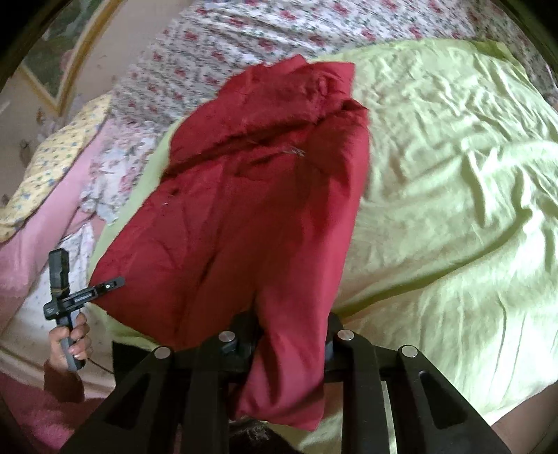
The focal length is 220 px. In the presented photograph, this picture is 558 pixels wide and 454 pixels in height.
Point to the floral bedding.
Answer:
[243,31]

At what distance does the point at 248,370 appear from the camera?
6.8cm

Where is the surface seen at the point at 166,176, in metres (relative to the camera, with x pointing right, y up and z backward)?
(-0.251, 0.134, -0.404)

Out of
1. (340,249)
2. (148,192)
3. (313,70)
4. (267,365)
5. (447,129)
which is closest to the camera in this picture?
(267,365)

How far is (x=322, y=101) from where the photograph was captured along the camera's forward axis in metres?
0.261

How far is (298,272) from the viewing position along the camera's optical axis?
9.9cm

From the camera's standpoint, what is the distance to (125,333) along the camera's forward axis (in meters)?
0.283

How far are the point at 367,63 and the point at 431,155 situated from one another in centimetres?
33.0

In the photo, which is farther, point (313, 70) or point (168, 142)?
point (168, 142)

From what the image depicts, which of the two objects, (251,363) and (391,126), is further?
(391,126)

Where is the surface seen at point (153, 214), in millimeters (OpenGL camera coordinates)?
(-231, 43, -336)

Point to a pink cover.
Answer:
(42, 223)

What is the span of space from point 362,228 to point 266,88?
298 millimetres

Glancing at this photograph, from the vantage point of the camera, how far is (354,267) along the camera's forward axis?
170 millimetres

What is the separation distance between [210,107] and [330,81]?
269 millimetres

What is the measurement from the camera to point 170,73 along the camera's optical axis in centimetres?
46.2

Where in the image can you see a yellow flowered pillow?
(52, 167)

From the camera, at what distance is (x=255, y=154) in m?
0.291

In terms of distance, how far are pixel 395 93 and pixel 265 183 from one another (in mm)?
265

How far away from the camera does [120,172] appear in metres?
0.587
